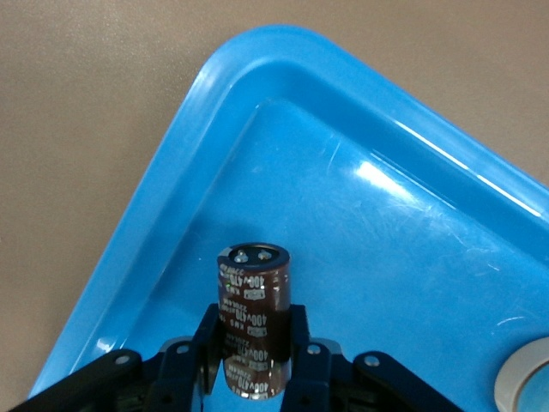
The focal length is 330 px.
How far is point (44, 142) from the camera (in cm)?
16.2
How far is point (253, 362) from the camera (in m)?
0.134
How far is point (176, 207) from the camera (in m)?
0.145
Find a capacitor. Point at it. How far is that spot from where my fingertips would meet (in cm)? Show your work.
Where the fingertips would meet: at (256, 335), depth ≈ 16.4 cm
Capacitor: at (251, 318), depth ≈ 13.1 cm
Ahead = object depth − fingertip depth = 13.1 − 16.4 = -3.3 cm
Right of the fingertips ≈ 0.0 cm
Down from the fingertips ≈ -2.0 cm
Total distance = √(ahead² + right² + down²) = √((-3.3)² + 0.0² + (-2.0)²) = 3.9 cm
